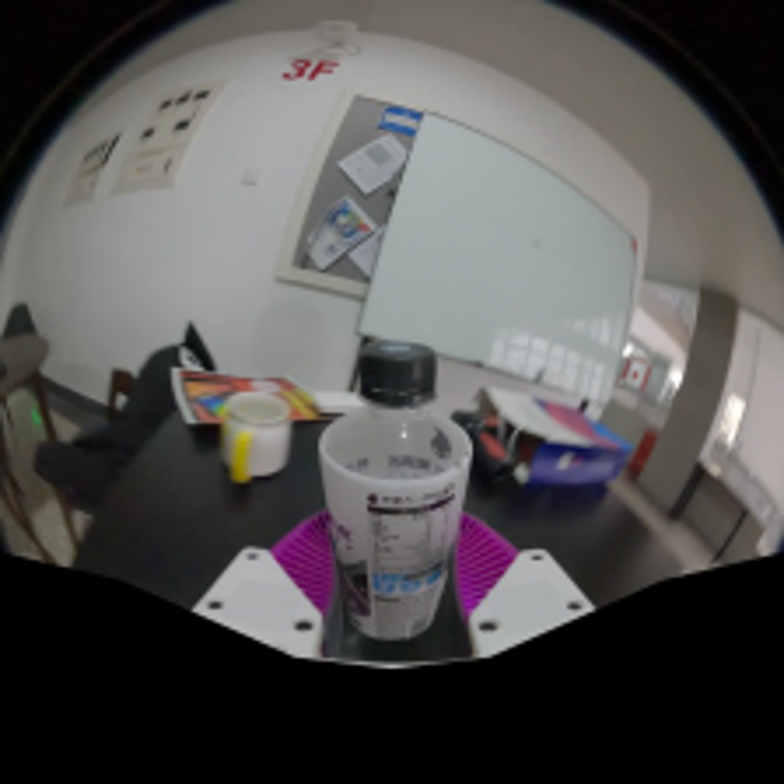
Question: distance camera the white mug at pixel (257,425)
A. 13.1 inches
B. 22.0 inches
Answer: A

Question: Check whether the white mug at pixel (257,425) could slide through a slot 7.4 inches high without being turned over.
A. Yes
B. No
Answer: A

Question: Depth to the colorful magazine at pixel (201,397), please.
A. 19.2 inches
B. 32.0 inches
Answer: A

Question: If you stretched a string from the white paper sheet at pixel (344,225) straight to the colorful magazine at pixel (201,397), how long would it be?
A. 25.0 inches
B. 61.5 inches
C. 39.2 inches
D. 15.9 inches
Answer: C

